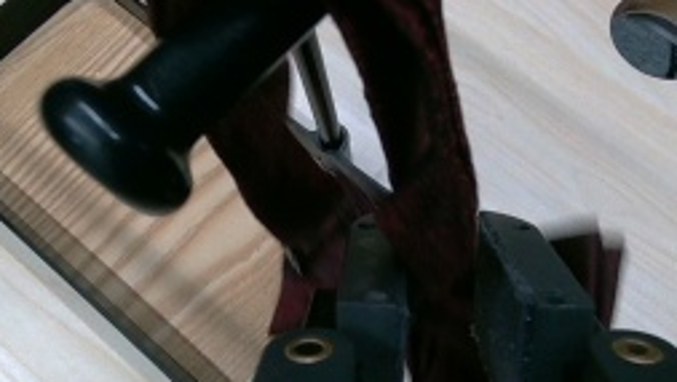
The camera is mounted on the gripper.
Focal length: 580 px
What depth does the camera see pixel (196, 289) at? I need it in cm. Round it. 23 centimeters.
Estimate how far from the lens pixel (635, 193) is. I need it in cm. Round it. 24 centimeters.
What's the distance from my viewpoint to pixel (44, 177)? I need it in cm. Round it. 25 centimeters.
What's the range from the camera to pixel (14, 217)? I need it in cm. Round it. 24 centimeters.
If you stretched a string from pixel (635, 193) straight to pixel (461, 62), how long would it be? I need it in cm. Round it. 10 centimeters.
